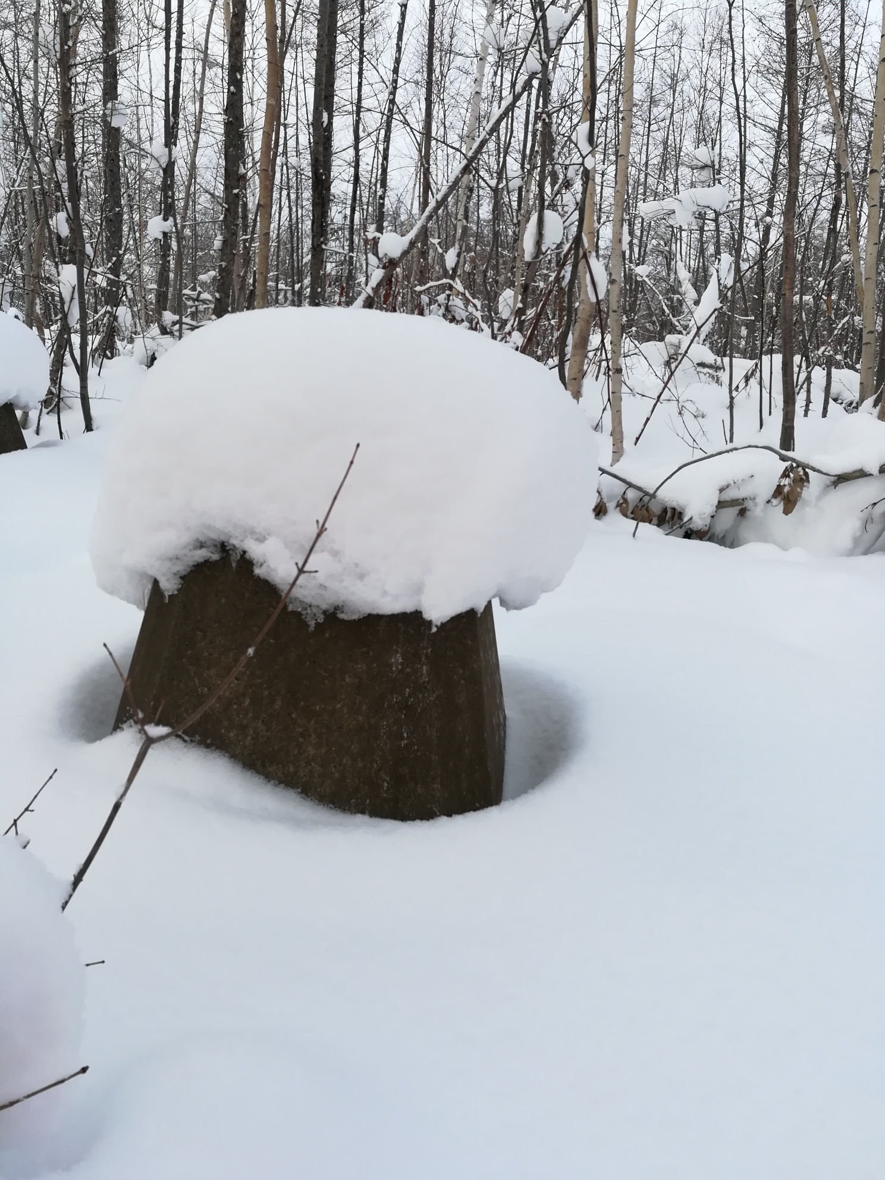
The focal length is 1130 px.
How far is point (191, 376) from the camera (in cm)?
180.5
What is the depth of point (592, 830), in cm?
169.8
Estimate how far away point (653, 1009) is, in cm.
134.3
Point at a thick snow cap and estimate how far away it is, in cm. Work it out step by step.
Position in the image: (296, 436)
Opposite edges: (109, 457), (593, 471)
Apparent size = sqrt((593 - 109)^2 + (471 - 457)^2) = 484 px
Real size ≈ 75.8 cm
Distance from the camera = focal length * real size / apparent size = 1130 * 75.8 / 484 = 177.0 cm
